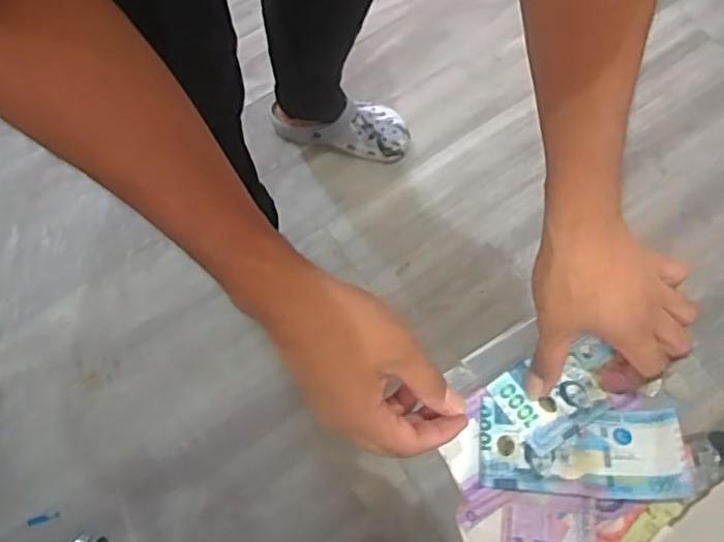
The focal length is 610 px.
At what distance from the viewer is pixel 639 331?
16.03 inches

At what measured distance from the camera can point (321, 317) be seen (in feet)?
1.159

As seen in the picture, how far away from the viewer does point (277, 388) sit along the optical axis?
1.028m

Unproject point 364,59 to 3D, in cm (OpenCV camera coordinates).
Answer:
(0.6, -46.6, 134.2)

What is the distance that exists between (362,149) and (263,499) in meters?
0.653

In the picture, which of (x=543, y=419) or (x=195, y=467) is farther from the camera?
(x=195, y=467)

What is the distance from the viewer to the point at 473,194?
121.8 cm

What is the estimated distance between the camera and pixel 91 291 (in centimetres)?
109.4

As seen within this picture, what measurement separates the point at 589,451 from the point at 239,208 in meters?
0.309

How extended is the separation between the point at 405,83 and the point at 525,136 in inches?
11.21

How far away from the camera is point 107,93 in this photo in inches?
13.49

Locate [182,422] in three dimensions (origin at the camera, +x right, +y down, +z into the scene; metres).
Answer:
(-0.300, 0.254, 1.020)

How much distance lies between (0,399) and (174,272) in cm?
35.6

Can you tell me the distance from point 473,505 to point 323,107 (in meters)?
0.763

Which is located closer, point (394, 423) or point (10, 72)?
point (10, 72)

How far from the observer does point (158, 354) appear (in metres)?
1.056

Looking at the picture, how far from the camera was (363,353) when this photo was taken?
352 mm

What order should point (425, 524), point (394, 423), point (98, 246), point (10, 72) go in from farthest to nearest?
point (98, 246) > point (425, 524) > point (394, 423) > point (10, 72)

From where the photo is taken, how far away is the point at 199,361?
104.8 cm

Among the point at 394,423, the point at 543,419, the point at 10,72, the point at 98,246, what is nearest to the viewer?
the point at 10,72

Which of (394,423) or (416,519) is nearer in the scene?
(394,423)

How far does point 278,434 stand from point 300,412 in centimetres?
5.1

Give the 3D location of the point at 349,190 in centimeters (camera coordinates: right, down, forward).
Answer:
(-2.6, -16.0, 121.3)
